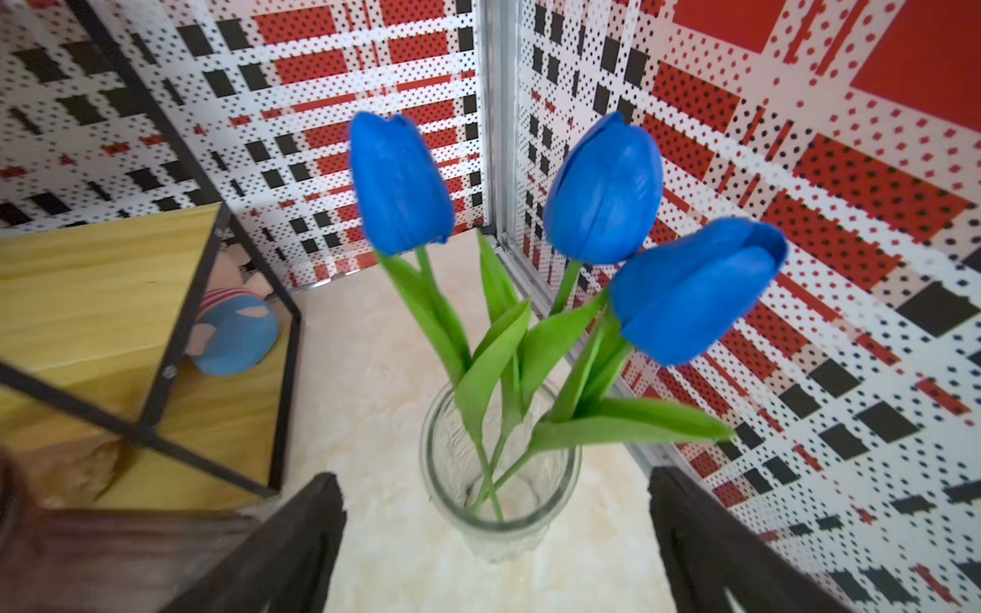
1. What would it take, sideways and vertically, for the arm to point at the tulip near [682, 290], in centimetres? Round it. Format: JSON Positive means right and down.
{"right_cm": 5, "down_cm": -5}
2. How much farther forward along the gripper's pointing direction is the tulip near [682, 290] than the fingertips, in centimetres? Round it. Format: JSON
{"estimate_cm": 2}
